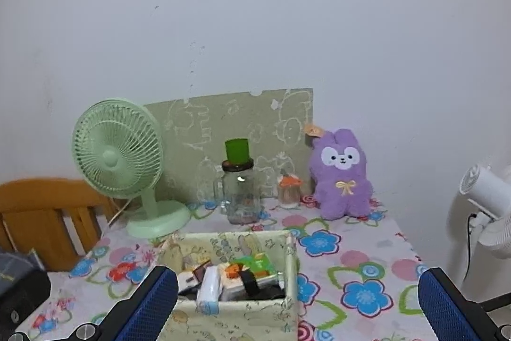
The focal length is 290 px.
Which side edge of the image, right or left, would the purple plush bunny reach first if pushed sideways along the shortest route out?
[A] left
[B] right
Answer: B
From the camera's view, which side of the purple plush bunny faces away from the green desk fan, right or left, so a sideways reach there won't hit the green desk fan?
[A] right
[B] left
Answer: A
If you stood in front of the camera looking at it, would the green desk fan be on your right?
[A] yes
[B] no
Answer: A
